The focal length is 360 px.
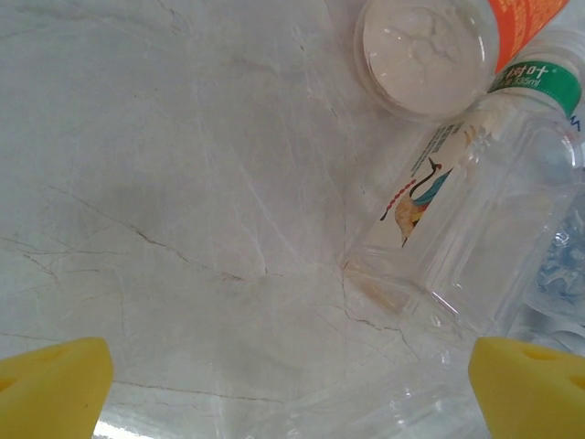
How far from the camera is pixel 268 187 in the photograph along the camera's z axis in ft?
0.511

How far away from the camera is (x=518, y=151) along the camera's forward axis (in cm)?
14.5

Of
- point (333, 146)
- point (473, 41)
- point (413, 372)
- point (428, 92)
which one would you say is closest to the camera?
point (473, 41)

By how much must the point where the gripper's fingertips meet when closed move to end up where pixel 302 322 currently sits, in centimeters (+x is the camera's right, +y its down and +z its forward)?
(0.6, 1.1, 7.1)

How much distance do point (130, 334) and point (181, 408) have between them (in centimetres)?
3.7

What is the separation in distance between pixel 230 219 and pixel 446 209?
8.5 centimetres

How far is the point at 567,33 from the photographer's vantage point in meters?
0.172

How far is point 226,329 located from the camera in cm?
14.9

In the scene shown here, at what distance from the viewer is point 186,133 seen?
14.1 cm

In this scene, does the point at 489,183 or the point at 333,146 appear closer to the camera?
the point at 489,183

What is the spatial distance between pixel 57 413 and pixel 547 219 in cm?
17.9

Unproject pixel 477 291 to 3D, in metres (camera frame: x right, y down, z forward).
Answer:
(0.070, 0.026, 0.131)

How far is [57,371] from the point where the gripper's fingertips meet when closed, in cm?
5.2

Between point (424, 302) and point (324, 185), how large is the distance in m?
0.068

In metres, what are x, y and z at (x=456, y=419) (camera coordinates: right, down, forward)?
(0.098, 0.115, 0.205)

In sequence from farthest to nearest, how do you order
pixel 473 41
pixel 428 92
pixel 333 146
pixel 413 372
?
pixel 413 372 > pixel 333 146 > pixel 428 92 > pixel 473 41

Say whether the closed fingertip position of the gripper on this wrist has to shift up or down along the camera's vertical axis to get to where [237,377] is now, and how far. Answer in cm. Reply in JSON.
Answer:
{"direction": "down", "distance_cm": 3.1}

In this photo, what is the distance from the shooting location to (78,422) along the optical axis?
0.080 meters

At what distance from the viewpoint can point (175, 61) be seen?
0.139 meters

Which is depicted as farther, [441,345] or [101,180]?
[441,345]

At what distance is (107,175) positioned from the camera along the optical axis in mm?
130

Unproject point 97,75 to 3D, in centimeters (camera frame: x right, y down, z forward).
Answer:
(-6.8, -5.2, 12.8)

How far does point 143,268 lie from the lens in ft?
0.445

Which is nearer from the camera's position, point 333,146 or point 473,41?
point 473,41

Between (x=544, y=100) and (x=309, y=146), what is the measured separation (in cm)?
10.8

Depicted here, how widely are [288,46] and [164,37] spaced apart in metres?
0.053

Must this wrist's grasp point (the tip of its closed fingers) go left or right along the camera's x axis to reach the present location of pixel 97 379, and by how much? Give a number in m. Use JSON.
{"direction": "left", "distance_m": 0.048}
